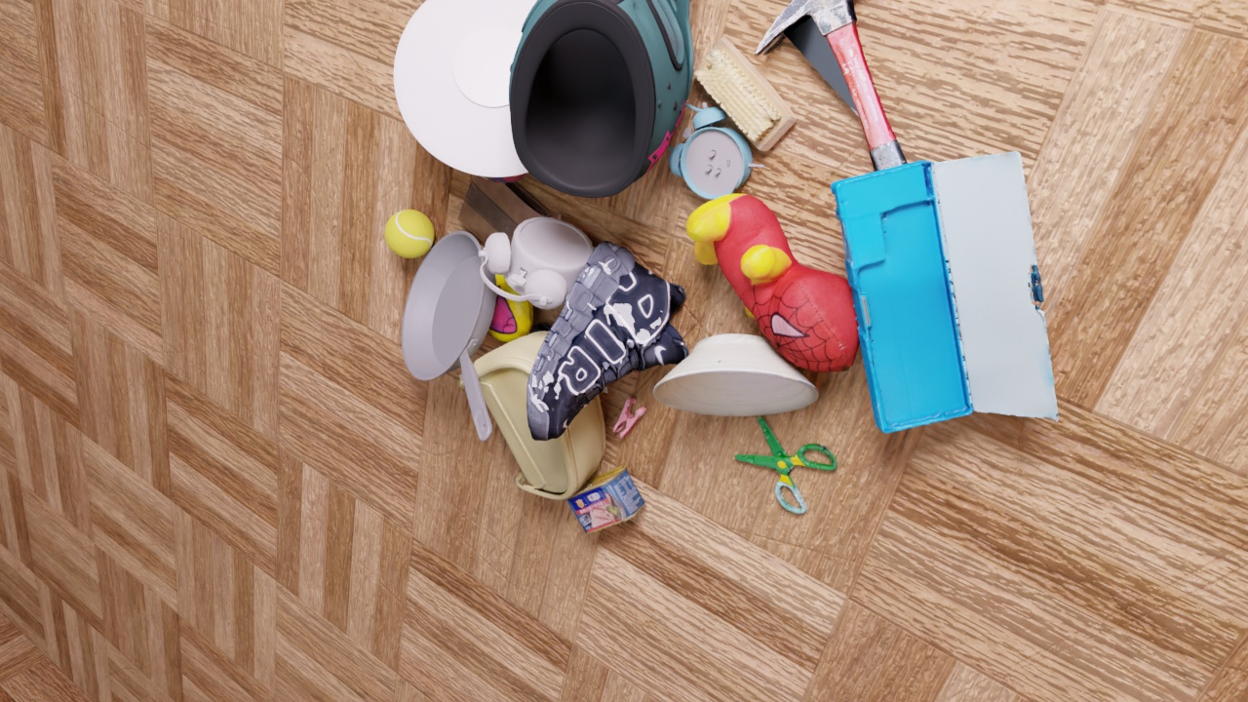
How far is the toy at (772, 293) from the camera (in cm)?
90.7
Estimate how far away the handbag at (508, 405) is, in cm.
115.5
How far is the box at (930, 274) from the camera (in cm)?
81.9
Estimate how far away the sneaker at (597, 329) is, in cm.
100.4
